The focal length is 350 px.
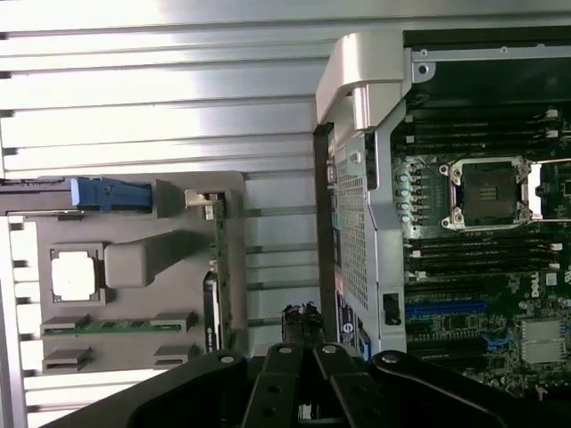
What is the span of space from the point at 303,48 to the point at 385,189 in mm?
221

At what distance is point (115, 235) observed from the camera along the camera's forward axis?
0.366 metres

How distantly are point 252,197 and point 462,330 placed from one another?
0.868ft

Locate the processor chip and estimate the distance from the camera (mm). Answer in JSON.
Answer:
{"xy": [76, 274], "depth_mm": 351}

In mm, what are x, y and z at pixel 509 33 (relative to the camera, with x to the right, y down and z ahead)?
(136, -112, 210)

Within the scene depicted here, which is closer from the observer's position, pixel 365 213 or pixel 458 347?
pixel 365 213

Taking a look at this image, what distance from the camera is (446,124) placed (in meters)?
0.358

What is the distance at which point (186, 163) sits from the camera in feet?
1.223

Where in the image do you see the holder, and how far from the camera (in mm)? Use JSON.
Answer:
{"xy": [142, 259], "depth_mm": 230}

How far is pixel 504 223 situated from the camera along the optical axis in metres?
0.364

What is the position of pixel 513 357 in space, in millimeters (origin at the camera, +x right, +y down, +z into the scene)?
(245, 149, 371)

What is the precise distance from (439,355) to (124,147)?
40.0cm

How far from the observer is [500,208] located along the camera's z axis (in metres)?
0.363

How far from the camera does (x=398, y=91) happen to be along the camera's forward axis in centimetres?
21.1

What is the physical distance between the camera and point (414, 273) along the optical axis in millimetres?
362

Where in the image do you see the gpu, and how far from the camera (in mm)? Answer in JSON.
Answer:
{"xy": [218, 267], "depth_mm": 295}

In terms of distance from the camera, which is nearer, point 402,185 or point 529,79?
point 529,79

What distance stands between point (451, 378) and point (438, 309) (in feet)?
0.989

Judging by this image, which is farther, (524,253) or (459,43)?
(524,253)

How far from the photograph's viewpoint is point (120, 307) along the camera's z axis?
36.9 cm

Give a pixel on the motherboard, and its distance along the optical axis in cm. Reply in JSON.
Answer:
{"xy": [500, 267], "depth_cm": 36.5}

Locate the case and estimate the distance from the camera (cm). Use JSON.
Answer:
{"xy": [352, 224], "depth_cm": 27.3}
